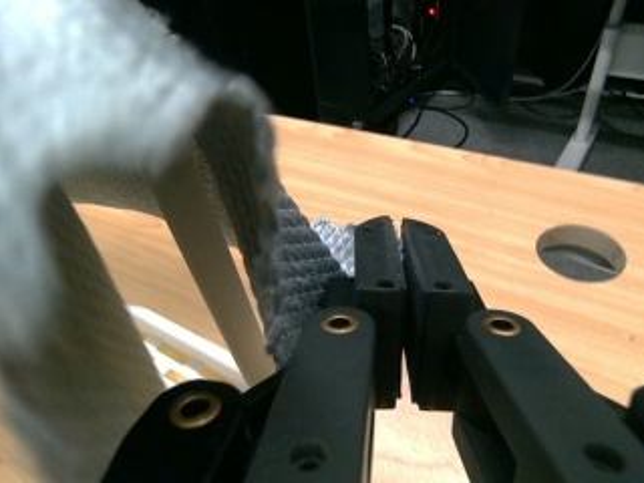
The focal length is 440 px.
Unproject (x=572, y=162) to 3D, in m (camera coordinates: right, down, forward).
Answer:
(0.771, -0.245, 1.280)

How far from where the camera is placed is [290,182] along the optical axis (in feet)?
1.161

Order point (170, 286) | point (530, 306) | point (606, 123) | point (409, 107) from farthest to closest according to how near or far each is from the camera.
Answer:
1. point (409, 107)
2. point (606, 123)
3. point (170, 286)
4. point (530, 306)

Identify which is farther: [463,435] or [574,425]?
[463,435]

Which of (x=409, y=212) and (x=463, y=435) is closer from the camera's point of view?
(x=463, y=435)

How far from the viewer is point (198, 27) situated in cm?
129.1

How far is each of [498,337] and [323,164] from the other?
0.313 meters

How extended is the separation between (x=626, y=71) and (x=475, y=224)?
1.310m

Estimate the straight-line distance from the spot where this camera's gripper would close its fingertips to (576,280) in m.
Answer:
0.178

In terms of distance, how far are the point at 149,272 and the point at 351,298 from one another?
0.244m

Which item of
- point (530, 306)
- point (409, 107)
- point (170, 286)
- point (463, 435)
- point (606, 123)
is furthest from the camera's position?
point (409, 107)

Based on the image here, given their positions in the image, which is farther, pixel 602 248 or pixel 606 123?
pixel 606 123

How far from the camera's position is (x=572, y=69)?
1.554 meters

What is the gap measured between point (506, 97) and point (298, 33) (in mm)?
715

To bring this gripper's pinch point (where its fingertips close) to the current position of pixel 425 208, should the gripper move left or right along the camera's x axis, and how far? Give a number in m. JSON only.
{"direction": "right", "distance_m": 0.055}

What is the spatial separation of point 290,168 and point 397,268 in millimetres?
294

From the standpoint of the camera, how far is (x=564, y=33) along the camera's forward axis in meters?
1.514

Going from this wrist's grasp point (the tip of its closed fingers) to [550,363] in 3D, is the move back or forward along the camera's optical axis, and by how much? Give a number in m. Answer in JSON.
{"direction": "back", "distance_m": 0.052}

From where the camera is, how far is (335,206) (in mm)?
321

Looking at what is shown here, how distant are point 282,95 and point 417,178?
1.310m

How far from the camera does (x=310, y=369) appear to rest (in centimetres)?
6.1

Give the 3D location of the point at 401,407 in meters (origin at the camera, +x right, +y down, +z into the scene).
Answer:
(0.037, 0.077, 0.200)

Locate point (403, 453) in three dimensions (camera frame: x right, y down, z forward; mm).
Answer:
(35, 91, 184)

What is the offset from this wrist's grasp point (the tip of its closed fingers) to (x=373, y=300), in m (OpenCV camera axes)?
(-0.009, 0.004, -0.033)

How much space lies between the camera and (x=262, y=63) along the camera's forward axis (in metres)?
1.455

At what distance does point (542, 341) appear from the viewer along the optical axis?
2.52 inches

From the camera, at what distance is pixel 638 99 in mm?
1502
